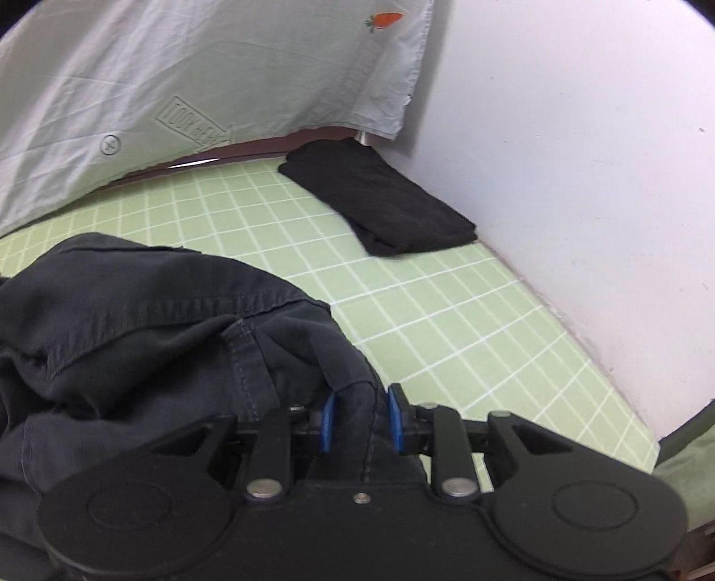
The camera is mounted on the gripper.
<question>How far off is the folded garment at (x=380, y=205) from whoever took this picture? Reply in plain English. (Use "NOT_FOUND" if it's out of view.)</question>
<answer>Somewhere near 38.9 cm.</answer>
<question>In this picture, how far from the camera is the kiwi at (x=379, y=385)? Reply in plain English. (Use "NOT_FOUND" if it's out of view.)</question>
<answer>NOT_FOUND</answer>
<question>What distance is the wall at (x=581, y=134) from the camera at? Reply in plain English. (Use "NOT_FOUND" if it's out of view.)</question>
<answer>It's about 26.9 cm away.</answer>
